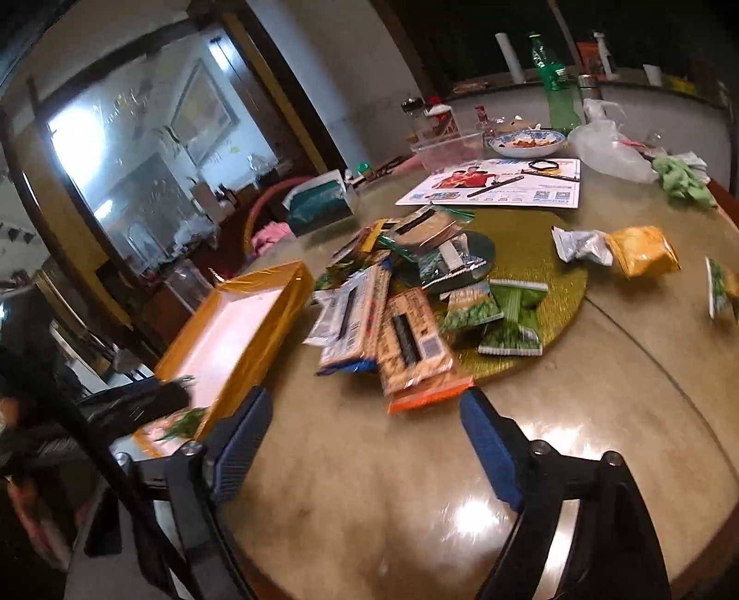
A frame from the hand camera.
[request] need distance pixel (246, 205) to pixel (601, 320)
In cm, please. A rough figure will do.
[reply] Roughly 153 cm.
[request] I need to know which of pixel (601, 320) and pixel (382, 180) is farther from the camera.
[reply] Pixel (382, 180).
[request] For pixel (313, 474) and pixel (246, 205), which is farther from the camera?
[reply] Pixel (246, 205).
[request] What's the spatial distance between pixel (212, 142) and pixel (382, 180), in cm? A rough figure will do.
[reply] Roughly 124 cm.
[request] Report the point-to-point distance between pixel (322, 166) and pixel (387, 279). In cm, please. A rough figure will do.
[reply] Roughly 170 cm.
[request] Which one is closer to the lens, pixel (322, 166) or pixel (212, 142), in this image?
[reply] Pixel (212, 142).
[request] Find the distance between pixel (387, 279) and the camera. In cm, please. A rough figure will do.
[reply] Roughly 27 cm.
